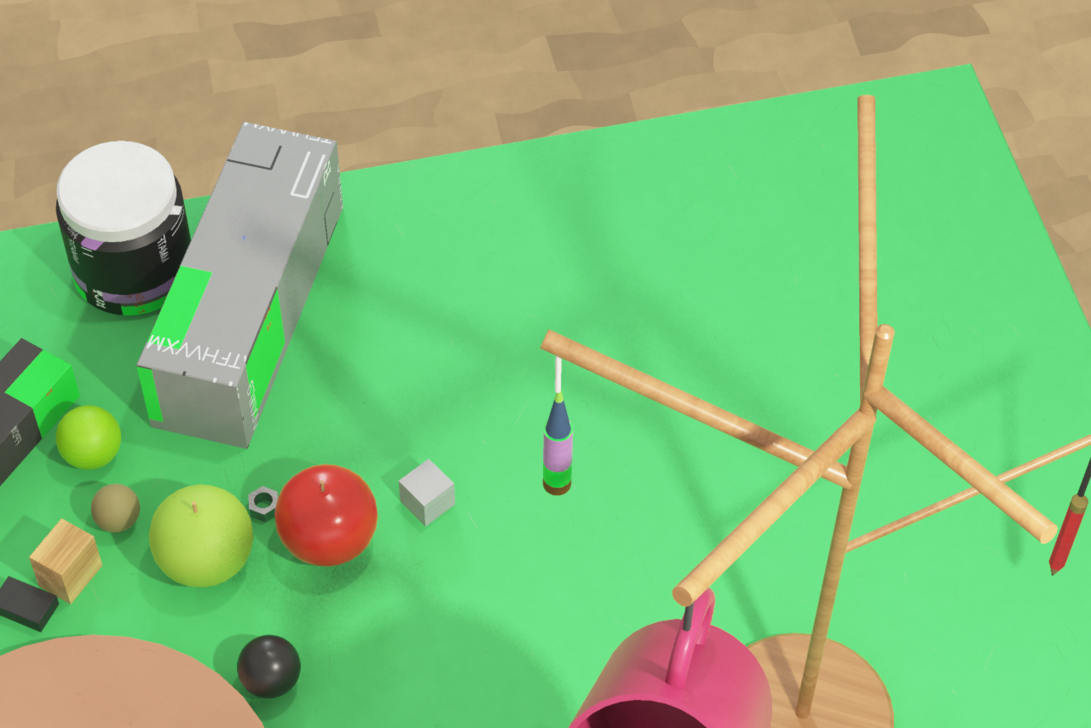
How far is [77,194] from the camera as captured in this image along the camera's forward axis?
157.8 cm

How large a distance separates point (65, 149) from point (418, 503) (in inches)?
55.89

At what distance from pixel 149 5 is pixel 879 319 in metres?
1.556

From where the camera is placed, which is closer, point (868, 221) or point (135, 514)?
point (868, 221)

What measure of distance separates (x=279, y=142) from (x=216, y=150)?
120.3 centimetres

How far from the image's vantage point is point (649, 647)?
3.788ft

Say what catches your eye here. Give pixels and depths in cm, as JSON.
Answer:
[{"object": "marker", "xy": [557, 449], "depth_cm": 129.2}, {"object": "ball", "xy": [115, 508], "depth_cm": 151.7}]

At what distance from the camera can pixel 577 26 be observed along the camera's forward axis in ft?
9.633

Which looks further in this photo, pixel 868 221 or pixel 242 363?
pixel 242 363

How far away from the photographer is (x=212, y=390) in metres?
1.528

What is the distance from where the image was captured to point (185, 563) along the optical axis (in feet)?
4.840

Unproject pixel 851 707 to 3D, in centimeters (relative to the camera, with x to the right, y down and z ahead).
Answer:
(19.1, 21.4, 145.6)

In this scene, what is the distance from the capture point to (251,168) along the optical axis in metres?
1.621

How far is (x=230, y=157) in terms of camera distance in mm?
1627

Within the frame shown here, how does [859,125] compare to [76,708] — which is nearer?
[859,125]

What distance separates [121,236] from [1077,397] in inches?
26.00

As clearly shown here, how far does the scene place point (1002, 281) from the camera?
1.665m

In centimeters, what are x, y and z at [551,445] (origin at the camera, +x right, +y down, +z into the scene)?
(0.3, 4.5, 129.0)
